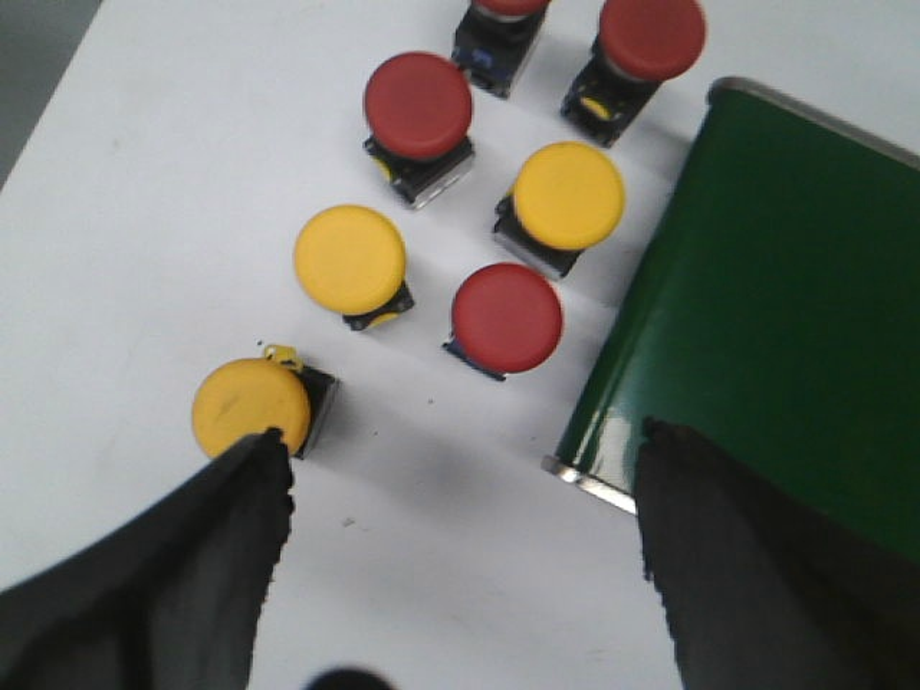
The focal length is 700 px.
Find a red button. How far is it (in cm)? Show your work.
Pixel: (506, 315)
Edge pixels: (456, 295), (556, 345)
Size in pixels = sqrt((556 - 456)^2 + (345 - 295)^2) = 112 px
Actual size: about 3.8 cm
Depth = focal length * actual size / size in pixels = 700 * 3.8 / 112 = 23.8 cm
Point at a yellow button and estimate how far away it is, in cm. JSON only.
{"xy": [252, 408], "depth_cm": 23.3}
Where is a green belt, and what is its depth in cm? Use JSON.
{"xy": [776, 286], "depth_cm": 24.9}
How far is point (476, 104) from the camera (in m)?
0.324
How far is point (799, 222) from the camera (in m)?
0.251
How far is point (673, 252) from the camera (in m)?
0.250
